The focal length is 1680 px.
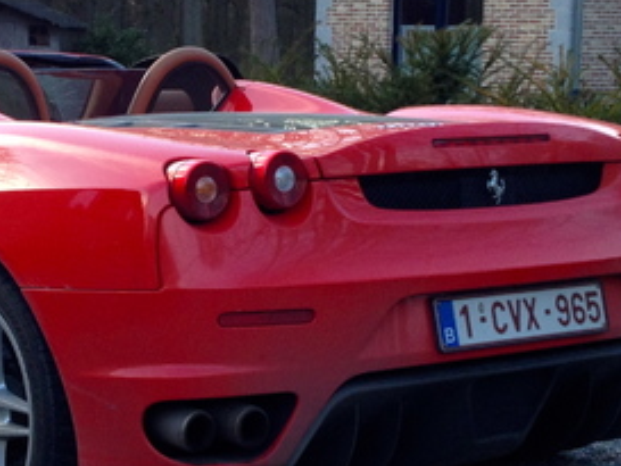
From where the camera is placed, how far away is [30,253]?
13.3 ft

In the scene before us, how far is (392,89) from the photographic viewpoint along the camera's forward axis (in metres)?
10.8

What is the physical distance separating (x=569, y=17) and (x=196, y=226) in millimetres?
27525

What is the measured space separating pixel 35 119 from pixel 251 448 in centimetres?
176

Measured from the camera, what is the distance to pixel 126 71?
5.62 meters

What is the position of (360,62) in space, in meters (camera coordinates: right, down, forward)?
(0.33, -1.13, 11.31)

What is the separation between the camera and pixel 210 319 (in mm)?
3783

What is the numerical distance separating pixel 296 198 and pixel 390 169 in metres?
0.29

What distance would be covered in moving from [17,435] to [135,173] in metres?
0.77

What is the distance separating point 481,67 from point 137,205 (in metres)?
7.22

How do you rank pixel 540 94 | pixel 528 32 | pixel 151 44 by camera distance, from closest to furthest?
pixel 540 94 < pixel 528 32 < pixel 151 44

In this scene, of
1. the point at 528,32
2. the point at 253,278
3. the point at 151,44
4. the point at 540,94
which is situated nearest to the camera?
the point at 253,278

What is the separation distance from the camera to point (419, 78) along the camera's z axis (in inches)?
423

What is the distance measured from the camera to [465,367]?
4.16 m

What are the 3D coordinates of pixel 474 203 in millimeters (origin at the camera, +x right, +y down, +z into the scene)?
(406, -73, 4257)

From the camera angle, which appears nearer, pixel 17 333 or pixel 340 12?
pixel 17 333

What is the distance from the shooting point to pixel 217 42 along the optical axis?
202 feet

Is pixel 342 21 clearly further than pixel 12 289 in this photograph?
Yes

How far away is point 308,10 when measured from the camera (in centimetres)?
6033

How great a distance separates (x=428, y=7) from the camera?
110ft

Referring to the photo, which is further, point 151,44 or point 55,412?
point 151,44

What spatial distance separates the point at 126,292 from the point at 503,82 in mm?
6515

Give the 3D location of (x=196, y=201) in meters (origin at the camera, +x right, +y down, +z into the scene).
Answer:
(-0.26, -0.07, 3.82)
